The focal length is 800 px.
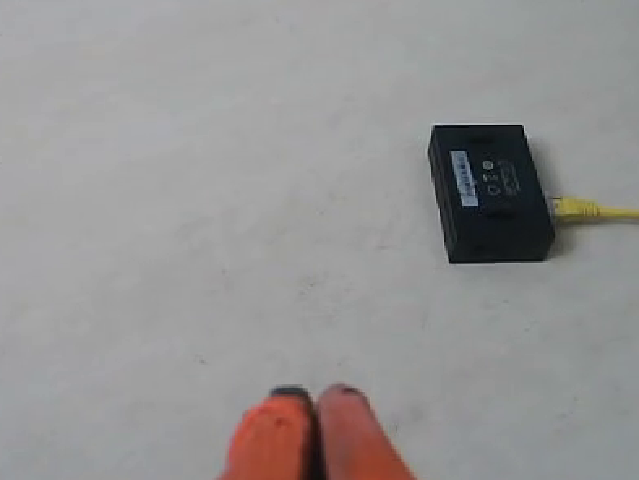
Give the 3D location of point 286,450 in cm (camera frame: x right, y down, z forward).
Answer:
(-0.4, 2.5, 9.5)

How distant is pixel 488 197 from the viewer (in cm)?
43.2

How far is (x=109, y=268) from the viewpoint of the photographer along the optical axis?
1.378 ft

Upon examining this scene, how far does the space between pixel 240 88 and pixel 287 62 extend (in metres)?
0.040

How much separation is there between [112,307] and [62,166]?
10.3 centimetres

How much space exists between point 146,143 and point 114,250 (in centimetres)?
7.9

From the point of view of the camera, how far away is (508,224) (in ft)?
1.385

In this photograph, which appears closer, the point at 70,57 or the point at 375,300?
the point at 375,300

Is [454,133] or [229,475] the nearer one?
[229,475]

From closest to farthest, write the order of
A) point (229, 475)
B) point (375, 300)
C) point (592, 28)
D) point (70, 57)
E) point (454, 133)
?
point (229, 475)
point (375, 300)
point (454, 133)
point (70, 57)
point (592, 28)

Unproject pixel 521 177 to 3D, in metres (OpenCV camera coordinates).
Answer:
(0.111, -0.035, 0.442)

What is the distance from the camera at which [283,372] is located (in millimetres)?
391

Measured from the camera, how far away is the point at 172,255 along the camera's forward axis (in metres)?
0.428

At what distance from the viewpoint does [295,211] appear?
451 mm

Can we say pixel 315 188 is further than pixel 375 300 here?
Yes

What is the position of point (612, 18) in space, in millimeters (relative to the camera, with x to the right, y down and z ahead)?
(208, -158, 574)

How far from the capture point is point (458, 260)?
43.2 cm

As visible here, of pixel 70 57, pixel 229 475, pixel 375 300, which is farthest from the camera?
pixel 70 57

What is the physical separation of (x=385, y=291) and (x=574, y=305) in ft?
0.328

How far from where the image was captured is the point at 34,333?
1.294 ft

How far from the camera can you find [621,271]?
0.439 m

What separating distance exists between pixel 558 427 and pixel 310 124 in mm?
229

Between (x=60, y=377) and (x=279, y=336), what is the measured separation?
10.7 centimetres
